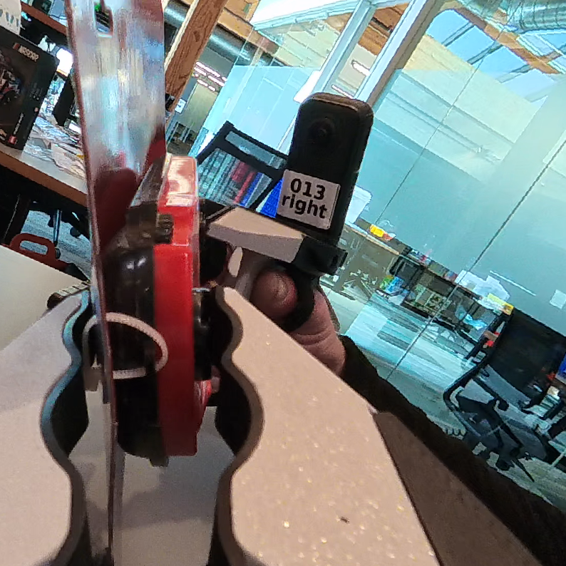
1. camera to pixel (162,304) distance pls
Somewhere near 116 millimetres.
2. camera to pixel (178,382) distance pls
Somewhere near 120 millimetres.
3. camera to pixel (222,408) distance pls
Somewhere near 106 millimetres.
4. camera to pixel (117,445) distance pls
Somewhere near 130 millimetres.
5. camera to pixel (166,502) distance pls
Somewhere near 309 millimetres.
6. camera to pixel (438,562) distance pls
Somewhere near 72 millimetres.
